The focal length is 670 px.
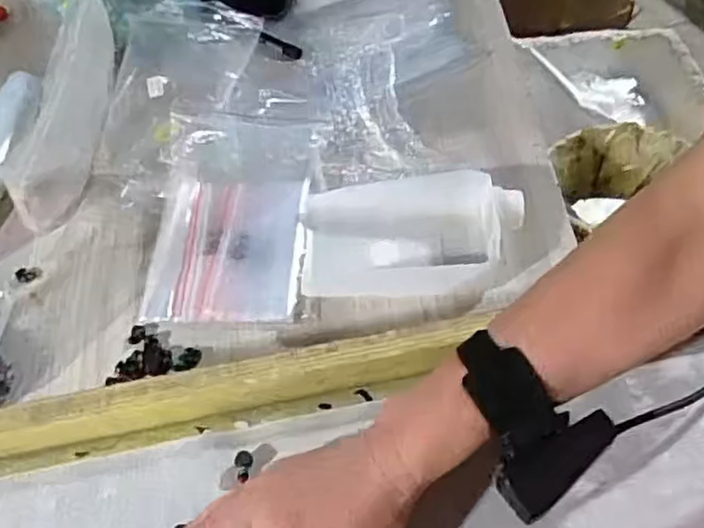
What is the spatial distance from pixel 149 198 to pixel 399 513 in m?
0.424

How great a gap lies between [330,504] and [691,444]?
234 mm

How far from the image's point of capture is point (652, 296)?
0.348 m

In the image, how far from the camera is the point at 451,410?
375 millimetres

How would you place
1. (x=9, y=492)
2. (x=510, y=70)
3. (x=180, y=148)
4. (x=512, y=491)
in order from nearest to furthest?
(x=512, y=491) < (x=9, y=492) < (x=180, y=148) < (x=510, y=70)

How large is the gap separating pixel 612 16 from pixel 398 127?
133.6 centimetres

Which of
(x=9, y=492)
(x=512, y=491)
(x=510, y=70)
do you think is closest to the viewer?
(x=512, y=491)

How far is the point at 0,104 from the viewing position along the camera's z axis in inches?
28.16

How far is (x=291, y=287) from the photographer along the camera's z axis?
610 mm

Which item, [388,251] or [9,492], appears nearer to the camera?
[9,492]

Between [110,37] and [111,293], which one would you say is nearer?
[111,293]

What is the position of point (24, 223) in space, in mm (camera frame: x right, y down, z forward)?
(-317, -39, 653)

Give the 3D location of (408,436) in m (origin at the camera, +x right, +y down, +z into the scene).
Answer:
(0.031, 0.094, 0.371)

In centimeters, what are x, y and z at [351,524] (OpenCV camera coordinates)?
(0.0, 13.7, 35.5)

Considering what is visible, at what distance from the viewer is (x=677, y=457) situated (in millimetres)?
421

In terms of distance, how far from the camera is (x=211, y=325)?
1.963 feet

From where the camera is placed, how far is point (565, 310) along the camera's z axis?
1.171 ft

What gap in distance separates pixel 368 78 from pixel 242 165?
0.552 ft

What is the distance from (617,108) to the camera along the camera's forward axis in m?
1.462

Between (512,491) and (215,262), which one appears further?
(215,262)

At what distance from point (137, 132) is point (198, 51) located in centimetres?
11.4

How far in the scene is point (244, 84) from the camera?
71.1cm

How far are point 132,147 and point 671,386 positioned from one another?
1.740ft
